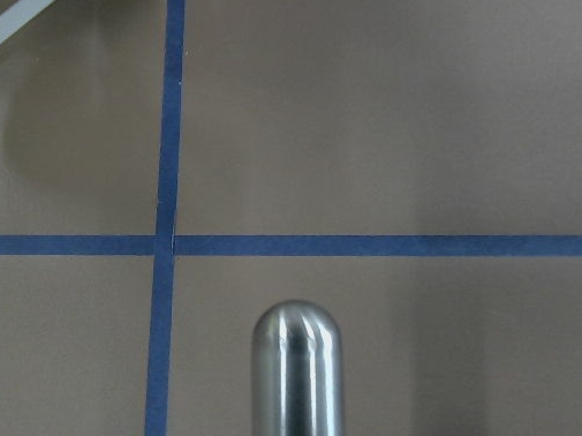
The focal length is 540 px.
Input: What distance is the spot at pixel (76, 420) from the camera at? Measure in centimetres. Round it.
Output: About 24 cm from the camera.
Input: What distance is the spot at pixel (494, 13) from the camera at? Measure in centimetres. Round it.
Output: About 28 cm from the camera.
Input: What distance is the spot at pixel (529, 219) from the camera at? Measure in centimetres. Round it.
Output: About 25 cm from the camera.
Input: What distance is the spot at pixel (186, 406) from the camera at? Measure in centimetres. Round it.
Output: About 24 cm from the camera.
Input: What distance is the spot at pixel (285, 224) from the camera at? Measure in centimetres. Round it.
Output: About 26 cm from the camera.
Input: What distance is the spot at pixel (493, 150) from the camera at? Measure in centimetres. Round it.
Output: About 26 cm from the camera.
